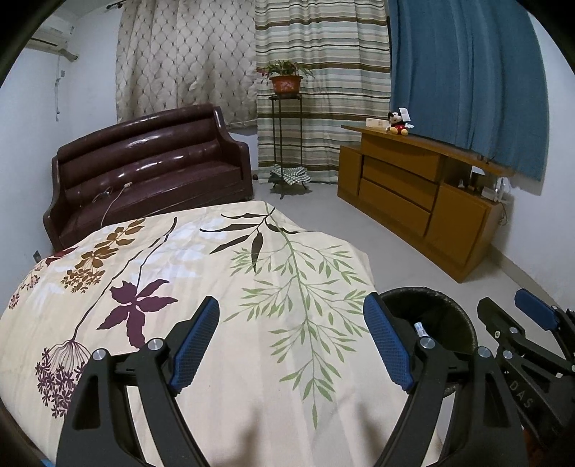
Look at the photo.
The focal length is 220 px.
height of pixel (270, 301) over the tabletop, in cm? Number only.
0.0

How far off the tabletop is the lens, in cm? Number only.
20.1

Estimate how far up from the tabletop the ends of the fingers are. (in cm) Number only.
10.0

